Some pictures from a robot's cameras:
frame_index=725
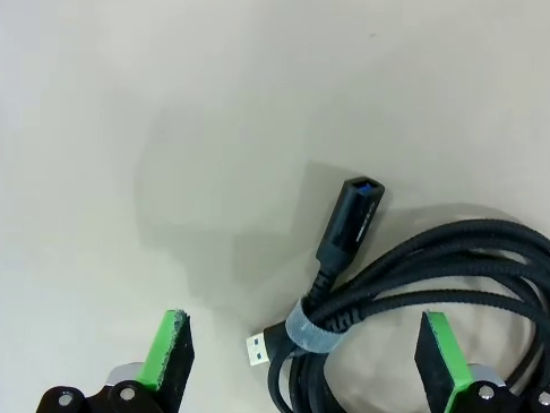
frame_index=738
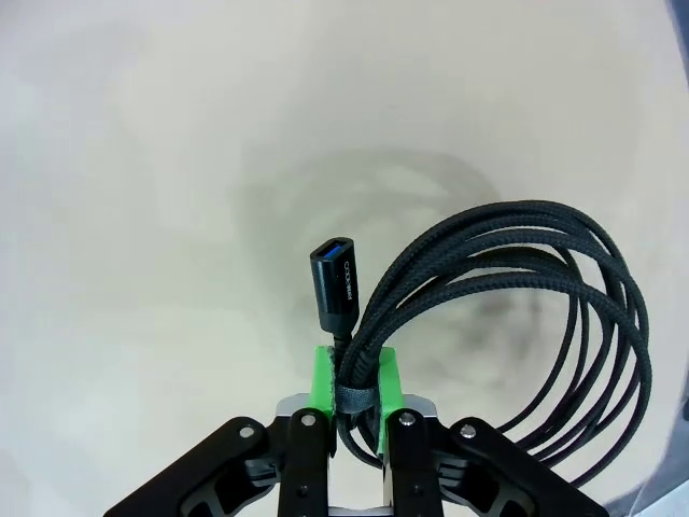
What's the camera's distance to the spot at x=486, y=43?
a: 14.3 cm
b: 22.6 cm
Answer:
a
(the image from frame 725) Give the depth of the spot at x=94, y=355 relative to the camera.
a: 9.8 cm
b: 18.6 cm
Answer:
b
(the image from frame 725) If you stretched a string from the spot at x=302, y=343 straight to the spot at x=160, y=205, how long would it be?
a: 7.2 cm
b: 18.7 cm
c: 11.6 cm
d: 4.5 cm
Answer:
a
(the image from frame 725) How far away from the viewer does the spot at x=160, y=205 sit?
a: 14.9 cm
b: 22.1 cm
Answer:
a
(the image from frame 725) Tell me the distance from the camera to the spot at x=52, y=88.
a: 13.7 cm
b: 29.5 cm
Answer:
a
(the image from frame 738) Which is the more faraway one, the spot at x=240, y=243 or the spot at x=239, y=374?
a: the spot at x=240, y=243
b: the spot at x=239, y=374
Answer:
b
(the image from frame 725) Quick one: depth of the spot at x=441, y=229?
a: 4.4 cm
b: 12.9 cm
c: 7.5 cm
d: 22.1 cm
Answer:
b
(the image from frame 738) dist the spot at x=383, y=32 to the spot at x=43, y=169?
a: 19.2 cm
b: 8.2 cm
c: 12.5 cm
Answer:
a
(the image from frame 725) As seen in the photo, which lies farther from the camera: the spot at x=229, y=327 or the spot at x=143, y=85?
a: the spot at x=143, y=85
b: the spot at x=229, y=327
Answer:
b
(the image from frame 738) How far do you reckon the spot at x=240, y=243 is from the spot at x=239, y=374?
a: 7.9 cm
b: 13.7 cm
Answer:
a
